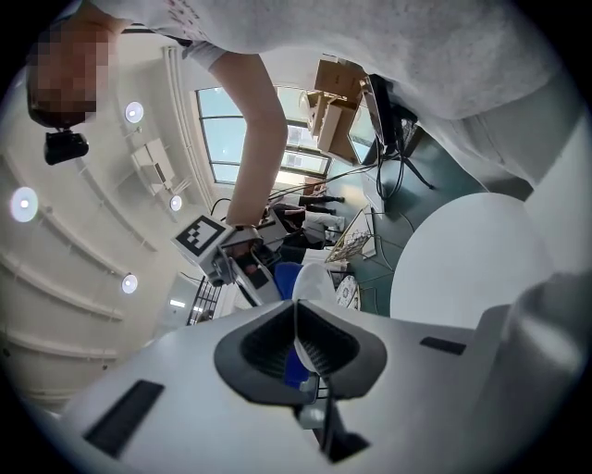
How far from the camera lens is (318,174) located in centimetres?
457.6

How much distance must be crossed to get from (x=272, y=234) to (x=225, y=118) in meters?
5.140

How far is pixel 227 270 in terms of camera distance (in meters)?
0.175

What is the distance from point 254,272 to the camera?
0.541 ft

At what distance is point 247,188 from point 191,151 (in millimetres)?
5402

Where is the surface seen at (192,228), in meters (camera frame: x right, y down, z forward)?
(-0.143, -0.010, 0.170)

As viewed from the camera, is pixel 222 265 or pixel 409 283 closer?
pixel 222 265

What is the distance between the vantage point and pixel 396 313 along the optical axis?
380mm

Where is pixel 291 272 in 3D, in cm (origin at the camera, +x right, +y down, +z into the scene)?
(-0.4, 5.2, 18.8)

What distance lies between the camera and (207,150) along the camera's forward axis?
161.71 inches

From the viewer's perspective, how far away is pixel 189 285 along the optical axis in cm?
504.9

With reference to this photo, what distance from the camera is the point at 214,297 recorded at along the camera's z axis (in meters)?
4.176

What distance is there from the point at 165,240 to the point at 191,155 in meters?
3.437

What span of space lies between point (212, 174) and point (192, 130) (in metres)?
1.861

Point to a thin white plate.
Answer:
(319, 279)

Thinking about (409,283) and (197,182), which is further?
(197,182)

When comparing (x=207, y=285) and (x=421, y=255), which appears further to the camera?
(x=207, y=285)

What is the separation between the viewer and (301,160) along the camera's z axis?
4322 millimetres
